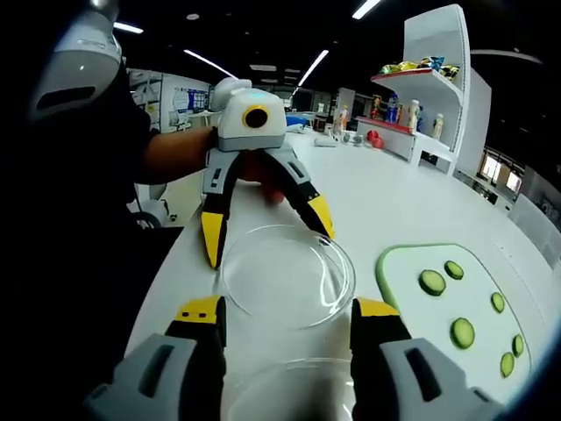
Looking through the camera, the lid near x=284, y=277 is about 6 in away.
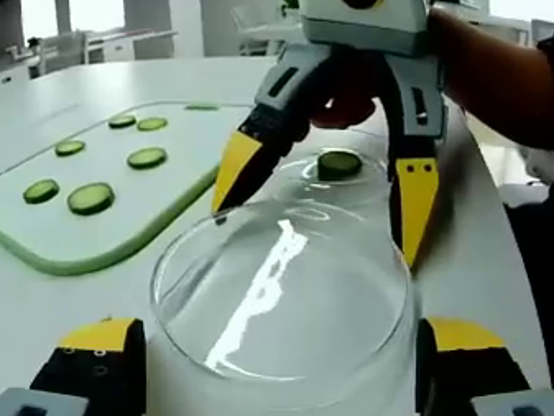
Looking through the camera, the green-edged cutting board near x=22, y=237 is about 7 in away.
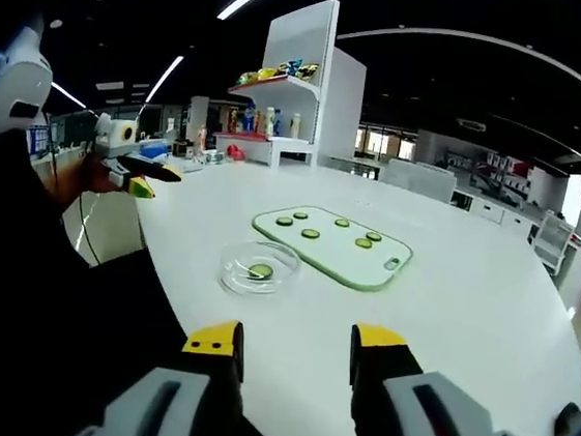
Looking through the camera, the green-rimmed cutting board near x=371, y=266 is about 12 in away.
